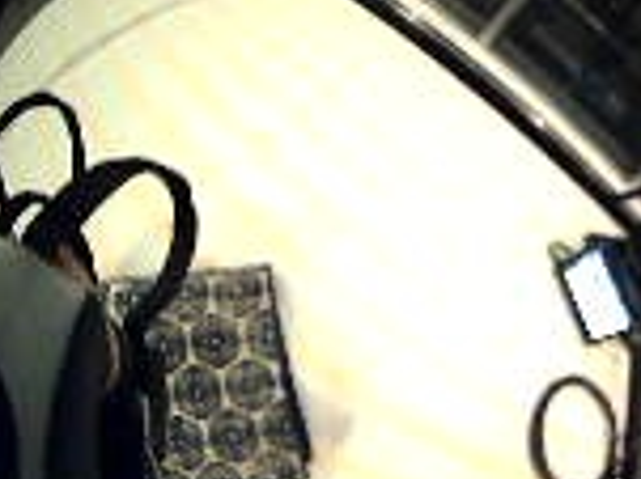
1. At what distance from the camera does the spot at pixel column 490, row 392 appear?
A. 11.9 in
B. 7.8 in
A
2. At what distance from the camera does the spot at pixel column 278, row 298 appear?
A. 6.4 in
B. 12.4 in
B
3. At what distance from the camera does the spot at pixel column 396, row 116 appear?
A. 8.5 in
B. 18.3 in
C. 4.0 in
B
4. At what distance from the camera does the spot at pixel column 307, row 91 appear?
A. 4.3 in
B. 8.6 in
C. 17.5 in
C
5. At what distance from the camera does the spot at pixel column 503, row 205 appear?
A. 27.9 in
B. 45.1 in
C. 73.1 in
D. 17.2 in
D
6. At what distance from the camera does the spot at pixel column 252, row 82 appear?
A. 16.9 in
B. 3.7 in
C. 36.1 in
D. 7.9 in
A
